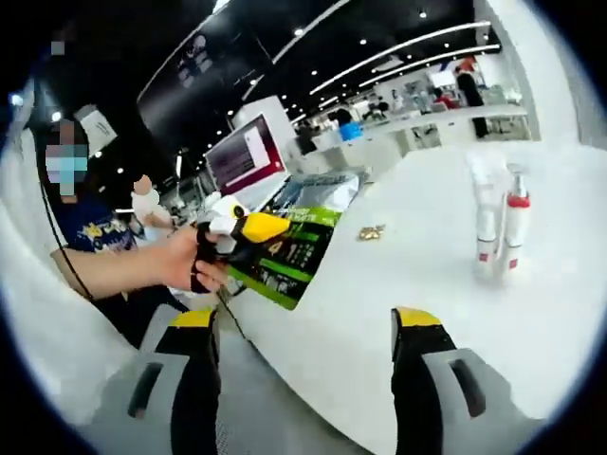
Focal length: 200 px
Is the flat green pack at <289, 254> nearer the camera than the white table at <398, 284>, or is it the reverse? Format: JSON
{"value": "flat green pack"}
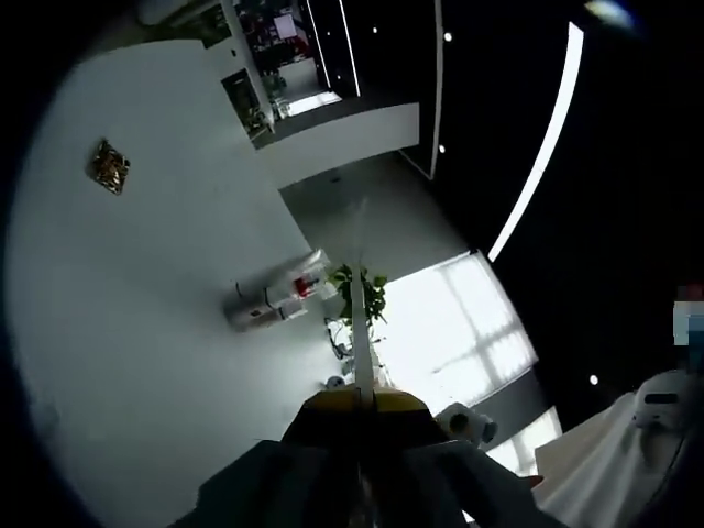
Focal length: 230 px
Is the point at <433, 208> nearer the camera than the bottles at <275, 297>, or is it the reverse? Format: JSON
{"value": "bottles at <275, 297>"}
